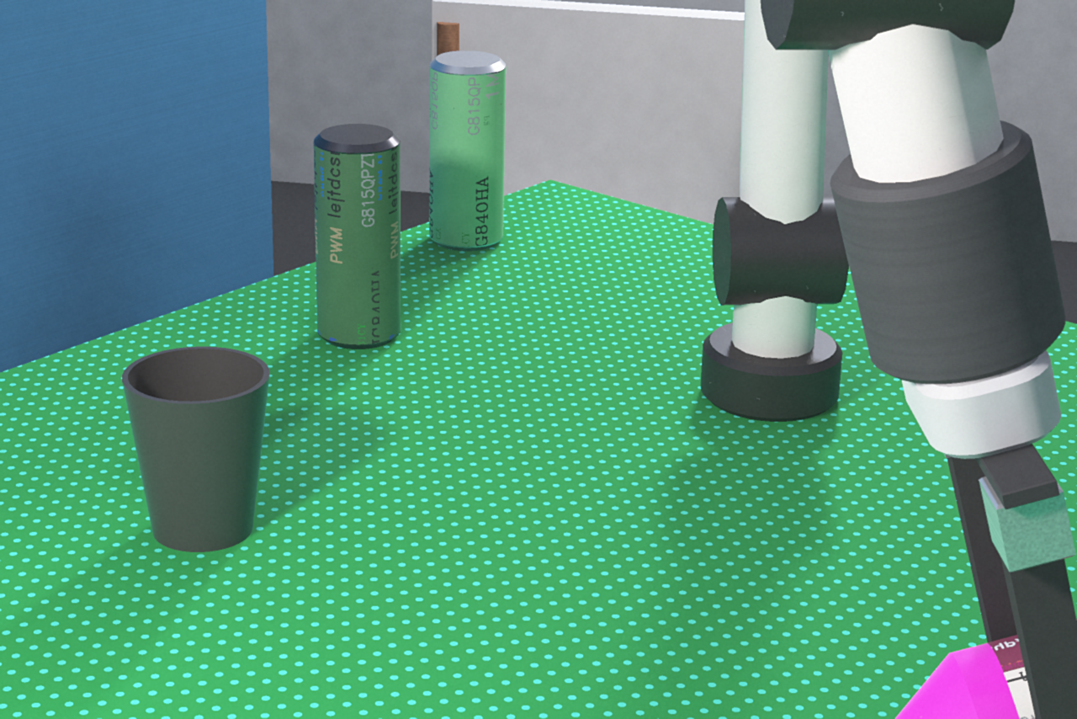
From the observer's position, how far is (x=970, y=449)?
2.302ft

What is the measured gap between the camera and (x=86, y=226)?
1.750 meters

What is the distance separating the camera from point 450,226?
59.22 inches

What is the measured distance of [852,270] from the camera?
2.324 feet

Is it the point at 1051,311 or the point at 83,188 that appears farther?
the point at 83,188

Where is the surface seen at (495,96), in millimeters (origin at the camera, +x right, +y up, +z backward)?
(-30, 182, -1474)

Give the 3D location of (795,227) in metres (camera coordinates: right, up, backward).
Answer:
(0.148, 0.076, -1.222)

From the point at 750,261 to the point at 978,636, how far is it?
28.6 cm

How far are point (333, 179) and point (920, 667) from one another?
49.6cm

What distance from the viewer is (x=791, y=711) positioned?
3.144 ft

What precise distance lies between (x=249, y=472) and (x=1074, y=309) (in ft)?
10.354

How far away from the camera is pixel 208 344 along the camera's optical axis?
1.342m

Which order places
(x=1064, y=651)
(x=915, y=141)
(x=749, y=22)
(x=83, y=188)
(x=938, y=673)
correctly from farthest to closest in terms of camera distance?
(x=83, y=188), (x=749, y=22), (x=938, y=673), (x=1064, y=651), (x=915, y=141)

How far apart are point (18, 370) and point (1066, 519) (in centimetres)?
78.2

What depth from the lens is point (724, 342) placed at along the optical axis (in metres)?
1.272

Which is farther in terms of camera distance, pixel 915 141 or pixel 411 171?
pixel 411 171

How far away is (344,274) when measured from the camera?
1.318 metres

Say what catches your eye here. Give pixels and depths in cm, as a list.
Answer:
- cup [198,442]: 105.4 cm
